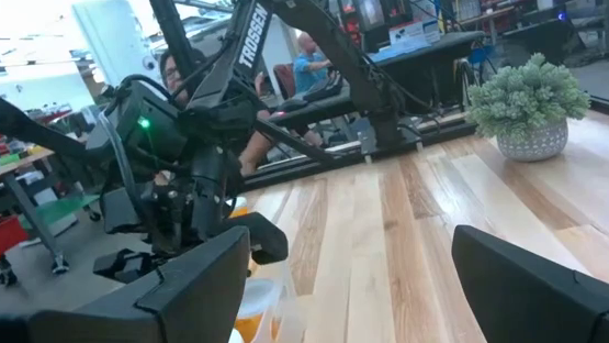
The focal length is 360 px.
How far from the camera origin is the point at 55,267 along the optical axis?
3.156 metres

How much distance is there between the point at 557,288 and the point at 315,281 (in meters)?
0.370

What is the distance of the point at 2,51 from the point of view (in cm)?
410.1

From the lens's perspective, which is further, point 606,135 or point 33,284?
point 33,284

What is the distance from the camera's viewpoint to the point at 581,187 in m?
0.416

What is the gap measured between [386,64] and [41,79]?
4.585m

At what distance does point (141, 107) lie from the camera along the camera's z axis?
32.4 cm

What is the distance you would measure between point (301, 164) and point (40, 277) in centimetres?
336.9

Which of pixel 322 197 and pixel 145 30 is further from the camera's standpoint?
pixel 145 30

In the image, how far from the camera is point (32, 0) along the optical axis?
4042 millimetres

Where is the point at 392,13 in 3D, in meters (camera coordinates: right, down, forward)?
(0.358, -0.640, 1.443)

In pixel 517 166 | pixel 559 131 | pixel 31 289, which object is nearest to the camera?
pixel 559 131

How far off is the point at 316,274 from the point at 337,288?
0.143 feet

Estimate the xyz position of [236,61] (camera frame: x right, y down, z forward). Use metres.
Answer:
(-0.076, -0.124, 0.408)

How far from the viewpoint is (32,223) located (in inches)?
127.08

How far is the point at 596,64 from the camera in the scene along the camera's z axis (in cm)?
374.3

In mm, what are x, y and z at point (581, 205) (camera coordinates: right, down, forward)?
(312, 38, 385)

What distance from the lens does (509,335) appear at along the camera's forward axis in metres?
0.078

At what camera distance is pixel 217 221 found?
0.334 m

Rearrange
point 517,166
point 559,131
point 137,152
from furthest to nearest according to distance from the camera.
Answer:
point 517,166 > point 559,131 > point 137,152

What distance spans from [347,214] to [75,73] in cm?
492.4

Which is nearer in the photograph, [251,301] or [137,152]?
[251,301]

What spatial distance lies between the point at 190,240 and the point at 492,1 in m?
4.989
